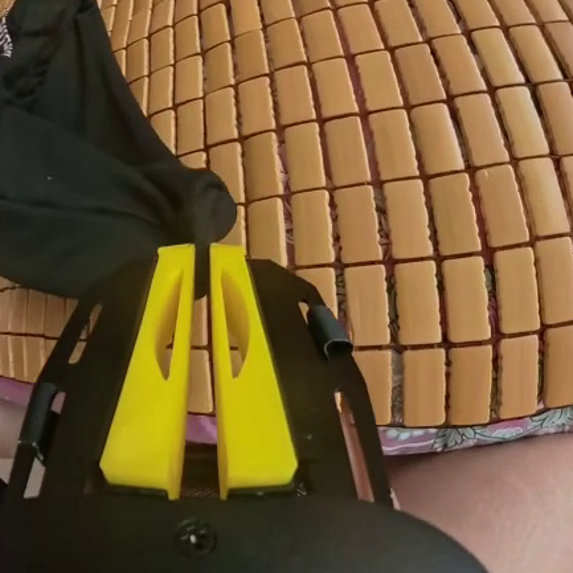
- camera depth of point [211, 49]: 0.229 m.
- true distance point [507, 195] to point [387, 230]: 0.066 m.
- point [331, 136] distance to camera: 0.199 m.
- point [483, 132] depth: 0.176 m.
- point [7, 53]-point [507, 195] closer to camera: Point [507, 195].
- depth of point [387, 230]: 0.191 m.
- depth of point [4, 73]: 0.290 m.
